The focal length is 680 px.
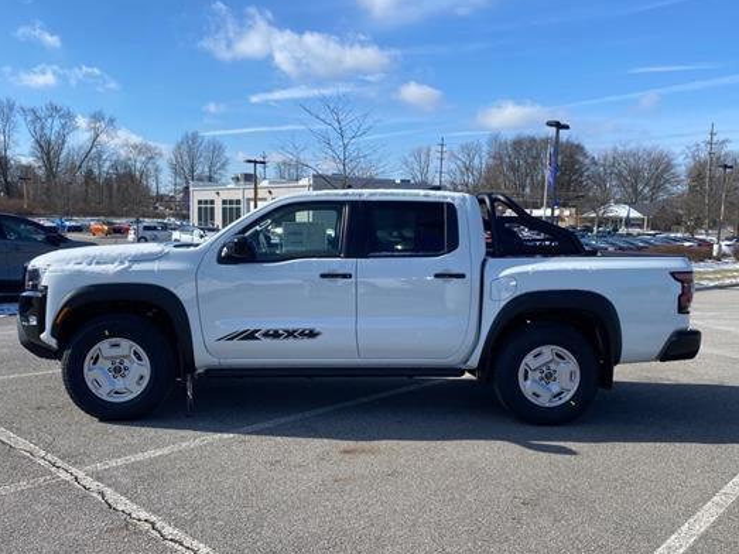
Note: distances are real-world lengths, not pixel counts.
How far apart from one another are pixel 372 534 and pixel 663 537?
1524 mm

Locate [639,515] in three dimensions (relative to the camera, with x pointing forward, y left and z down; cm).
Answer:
(383, -152, 134)

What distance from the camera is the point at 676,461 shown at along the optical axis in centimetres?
473

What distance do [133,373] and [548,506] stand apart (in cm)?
328

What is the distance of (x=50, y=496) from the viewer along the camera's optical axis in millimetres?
3902

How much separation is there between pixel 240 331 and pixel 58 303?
1.43 meters

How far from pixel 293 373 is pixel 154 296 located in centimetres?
124

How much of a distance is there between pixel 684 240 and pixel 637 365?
2171 inches

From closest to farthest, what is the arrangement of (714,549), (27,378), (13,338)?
(714,549) < (27,378) < (13,338)

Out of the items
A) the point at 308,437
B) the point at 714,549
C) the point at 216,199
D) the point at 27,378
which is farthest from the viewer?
the point at 216,199

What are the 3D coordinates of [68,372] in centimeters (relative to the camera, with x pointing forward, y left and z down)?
(523, 235, 75)

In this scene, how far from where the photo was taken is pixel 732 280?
2437 centimetres

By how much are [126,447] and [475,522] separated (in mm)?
2555

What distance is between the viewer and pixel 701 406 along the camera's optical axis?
20.5ft

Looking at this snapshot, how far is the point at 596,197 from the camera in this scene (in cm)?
6670

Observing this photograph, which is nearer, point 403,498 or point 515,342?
point 403,498

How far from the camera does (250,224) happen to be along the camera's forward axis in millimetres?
5333

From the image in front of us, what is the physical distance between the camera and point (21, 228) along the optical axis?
38.9 ft

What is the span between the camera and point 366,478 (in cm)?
429

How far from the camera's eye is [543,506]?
3900mm

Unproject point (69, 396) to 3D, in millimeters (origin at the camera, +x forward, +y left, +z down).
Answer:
(5454, 2443, 974)

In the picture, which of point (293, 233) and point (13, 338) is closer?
point (293, 233)

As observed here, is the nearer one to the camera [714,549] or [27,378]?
[714,549]
